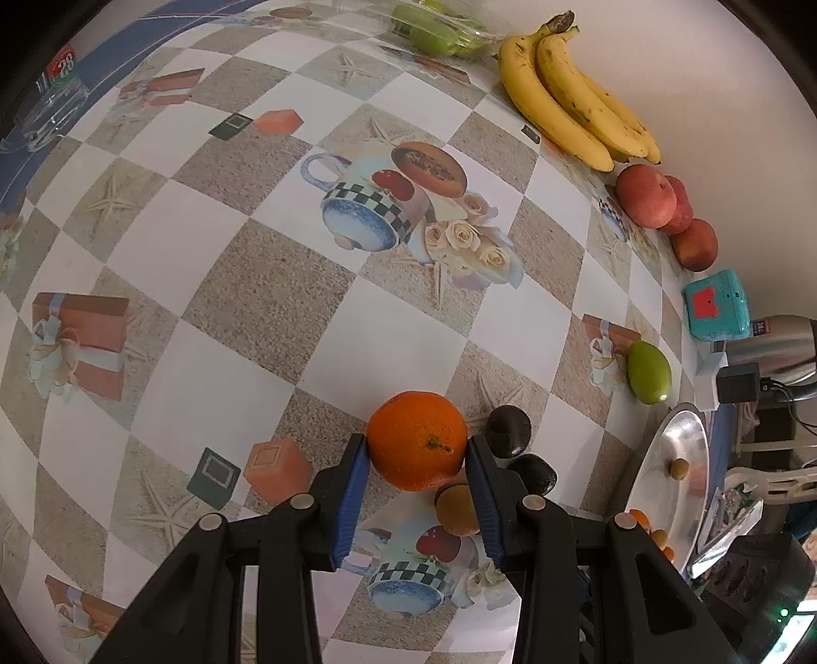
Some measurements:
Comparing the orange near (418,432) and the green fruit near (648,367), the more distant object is the green fruit.
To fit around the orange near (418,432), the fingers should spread 3.6 centimetres.
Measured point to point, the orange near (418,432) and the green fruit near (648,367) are 19.6 centimetres apart.
